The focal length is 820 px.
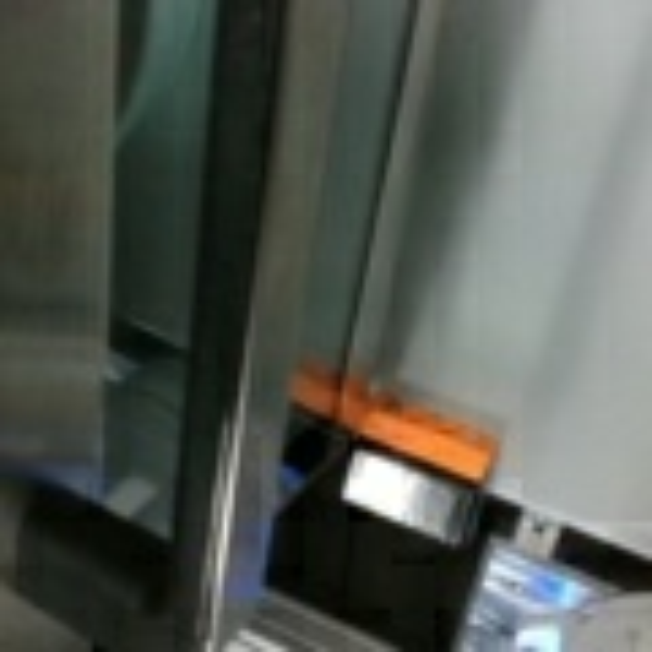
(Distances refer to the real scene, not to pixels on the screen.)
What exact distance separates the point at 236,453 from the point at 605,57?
8.45 inches

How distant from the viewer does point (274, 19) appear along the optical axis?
102 millimetres

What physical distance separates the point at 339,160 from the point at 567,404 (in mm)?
145

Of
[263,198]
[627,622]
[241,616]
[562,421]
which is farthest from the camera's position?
[627,622]

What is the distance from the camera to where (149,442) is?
0.510 ft

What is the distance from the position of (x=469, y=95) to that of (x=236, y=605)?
0.702ft

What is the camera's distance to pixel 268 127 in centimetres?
10.9

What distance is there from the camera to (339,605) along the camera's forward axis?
2.033 feet

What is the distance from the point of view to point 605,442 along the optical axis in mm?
331

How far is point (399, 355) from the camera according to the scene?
35.0 centimetres

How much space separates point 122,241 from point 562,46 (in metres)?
0.20

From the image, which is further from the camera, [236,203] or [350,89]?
[350,89]

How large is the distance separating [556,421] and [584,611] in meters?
0.19

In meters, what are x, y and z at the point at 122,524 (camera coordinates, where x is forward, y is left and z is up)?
(0.165, 0.046, -0.034)

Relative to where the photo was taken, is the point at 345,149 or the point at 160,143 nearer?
the point at 160,143

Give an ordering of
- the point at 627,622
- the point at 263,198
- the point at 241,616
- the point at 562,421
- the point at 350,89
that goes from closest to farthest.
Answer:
1. the point at 263,198
2. the point at 241,616
3. the point at 350,89
4. the point at 562,421
5. the point at 627,622

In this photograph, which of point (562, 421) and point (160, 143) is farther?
point (562, 421)

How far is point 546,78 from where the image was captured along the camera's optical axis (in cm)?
29.0

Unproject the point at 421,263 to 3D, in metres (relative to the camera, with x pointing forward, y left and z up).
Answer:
(0.331, -0.028, 0.036)

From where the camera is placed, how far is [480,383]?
340 millimetres

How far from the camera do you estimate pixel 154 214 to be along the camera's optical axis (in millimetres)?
137

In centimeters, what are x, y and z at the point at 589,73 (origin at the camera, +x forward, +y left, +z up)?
(28.4, -8.1, 9.5)
